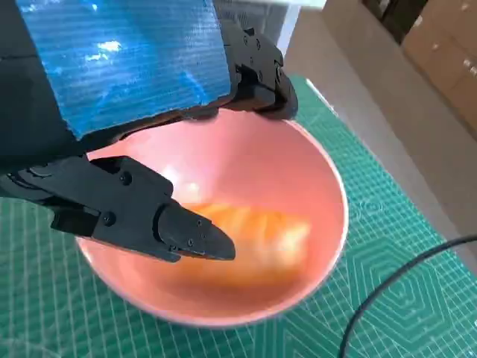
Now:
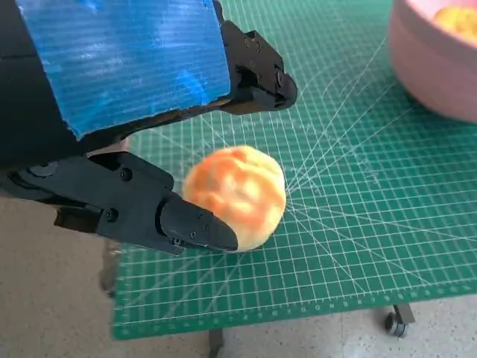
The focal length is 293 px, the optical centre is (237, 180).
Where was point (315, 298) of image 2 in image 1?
out of view
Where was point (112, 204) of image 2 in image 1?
on the gripper
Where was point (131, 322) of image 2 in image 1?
out of view
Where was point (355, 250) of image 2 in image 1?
out of view
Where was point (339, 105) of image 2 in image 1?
[79, 284]
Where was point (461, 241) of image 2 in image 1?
out of view
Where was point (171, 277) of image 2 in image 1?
out of view
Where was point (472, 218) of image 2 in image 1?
out of view
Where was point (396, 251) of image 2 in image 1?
out of view
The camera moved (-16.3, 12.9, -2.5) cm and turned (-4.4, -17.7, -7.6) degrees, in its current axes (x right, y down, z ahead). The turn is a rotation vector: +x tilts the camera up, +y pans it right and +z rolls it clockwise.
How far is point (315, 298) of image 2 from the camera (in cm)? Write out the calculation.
In image 1: out of view, so can't triangulate
Depth by eye: about 19.7 cm
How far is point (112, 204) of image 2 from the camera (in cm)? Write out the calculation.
In image 1: it moves with the camera, so can't triangulate
Depth by eye: about 8.3 cm
